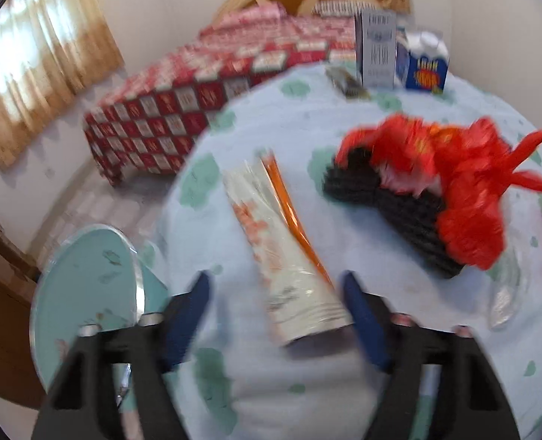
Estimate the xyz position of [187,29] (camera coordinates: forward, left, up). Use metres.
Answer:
(1.958, 1.041, 2.319)

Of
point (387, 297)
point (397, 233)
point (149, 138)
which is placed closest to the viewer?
point (387, 297)

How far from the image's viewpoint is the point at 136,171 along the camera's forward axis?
4.605 ft

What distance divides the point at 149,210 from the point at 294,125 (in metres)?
1.122

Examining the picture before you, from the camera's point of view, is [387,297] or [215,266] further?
[215,266]

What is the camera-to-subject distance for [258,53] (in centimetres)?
53.1

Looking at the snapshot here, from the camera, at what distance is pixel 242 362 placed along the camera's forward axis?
98mm

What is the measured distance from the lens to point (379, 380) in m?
0.085

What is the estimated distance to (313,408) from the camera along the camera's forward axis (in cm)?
8.3

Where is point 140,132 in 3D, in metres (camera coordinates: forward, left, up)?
(0.838, 0.571, 0.376)

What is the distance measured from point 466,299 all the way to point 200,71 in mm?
763

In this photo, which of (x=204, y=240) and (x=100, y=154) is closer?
(x=204, y=240)

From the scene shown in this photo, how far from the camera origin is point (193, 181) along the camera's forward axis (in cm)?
20.7

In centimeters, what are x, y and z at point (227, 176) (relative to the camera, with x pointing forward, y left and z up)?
(19.5, 3.8, 3.7)

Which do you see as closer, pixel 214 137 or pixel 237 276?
pixel 237 276

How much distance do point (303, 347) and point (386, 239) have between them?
0.296 ft

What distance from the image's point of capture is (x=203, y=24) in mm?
1896

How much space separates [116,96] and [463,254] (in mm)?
1203

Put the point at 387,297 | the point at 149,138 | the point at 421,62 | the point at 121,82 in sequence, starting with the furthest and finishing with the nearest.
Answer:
1. the point at 121,82
2. the point at 149,138
3. the point at 421,62
4. the point at 387,297

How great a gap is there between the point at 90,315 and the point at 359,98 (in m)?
0.508

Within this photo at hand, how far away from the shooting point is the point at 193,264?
0.487 feet

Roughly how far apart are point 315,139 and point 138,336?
218 mm

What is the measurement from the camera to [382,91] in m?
0.272
